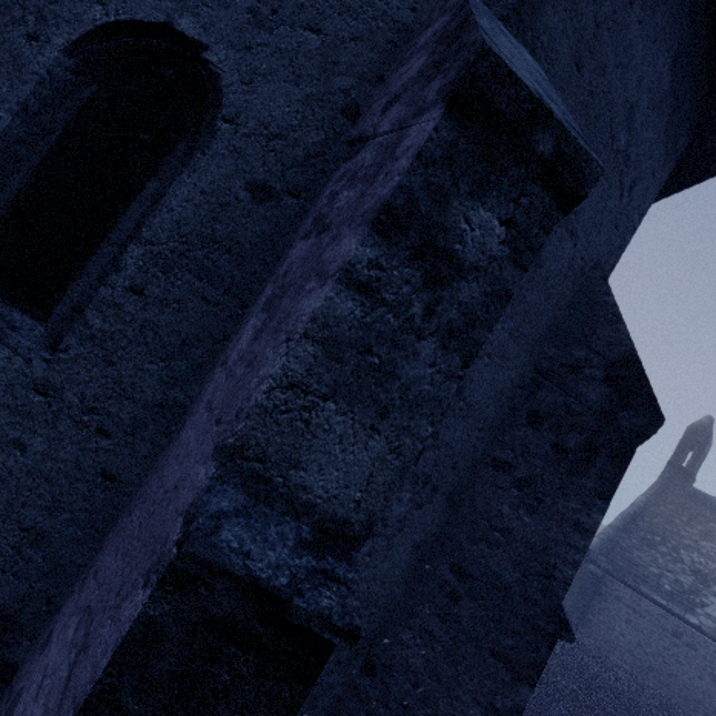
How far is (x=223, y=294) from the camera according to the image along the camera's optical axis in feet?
8.57

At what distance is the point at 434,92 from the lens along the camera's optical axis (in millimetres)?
1864

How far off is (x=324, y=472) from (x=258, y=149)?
190cm

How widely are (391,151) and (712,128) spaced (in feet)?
16.9

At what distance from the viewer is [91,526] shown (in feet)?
8.11

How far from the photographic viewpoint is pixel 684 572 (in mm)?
22461

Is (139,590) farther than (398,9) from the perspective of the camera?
No

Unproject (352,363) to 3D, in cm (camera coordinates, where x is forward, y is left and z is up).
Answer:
(169, 2, -2)

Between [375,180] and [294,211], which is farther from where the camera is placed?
[294,211]

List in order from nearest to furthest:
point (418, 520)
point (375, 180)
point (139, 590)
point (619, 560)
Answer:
point (139, 590) < point (375, 180) < point (418, 520) < point (619, 560)

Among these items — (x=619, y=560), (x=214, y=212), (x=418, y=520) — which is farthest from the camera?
(x=619, y=560)

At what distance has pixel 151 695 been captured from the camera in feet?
4.65

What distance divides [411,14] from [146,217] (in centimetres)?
191

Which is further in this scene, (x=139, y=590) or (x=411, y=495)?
(x=411, y=495)

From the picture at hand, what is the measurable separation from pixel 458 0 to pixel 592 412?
334 centimetres

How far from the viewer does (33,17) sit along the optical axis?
275 cm

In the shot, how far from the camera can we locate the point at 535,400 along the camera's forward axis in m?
4.50

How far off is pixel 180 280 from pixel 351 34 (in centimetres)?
170

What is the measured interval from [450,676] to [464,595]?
2.08 feet

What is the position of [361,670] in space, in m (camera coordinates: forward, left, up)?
(4.31, -0.03, -2.72)

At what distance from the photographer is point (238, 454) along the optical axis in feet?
5.12

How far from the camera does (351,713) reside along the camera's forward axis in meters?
4.23

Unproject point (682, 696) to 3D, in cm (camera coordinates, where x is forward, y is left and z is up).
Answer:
(1962, -1250, -1307)
